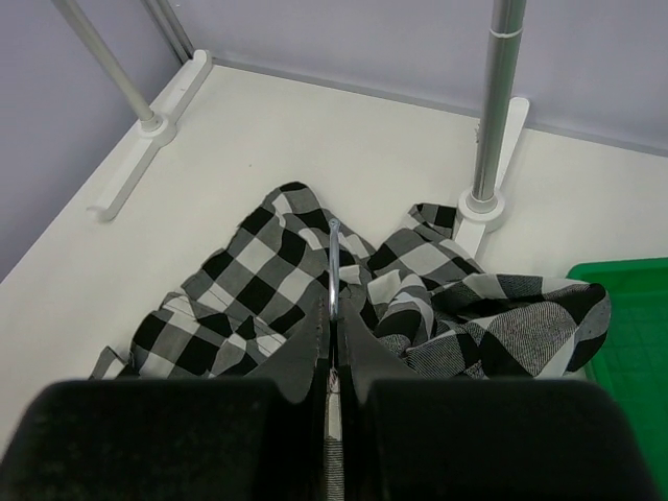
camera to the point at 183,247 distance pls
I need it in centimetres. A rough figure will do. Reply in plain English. From where the picture was taken, the point at 183,247 is about 58 cm away.
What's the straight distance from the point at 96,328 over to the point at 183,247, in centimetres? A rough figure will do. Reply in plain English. The point at 96,328 and the point at 183,247 sit about 15 cm from each other.
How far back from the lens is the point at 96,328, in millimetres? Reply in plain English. In this image, the depth of the point at 96,328 is roughly 542 mm.
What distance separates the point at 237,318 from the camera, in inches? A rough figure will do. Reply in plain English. Seen from the camera, the point at 237,318 lies at a depth of 20 in.
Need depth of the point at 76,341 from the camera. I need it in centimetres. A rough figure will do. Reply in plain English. The z-distance from the camera to the point at 76,341 is 54 cm.
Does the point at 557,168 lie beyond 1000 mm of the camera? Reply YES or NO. NO
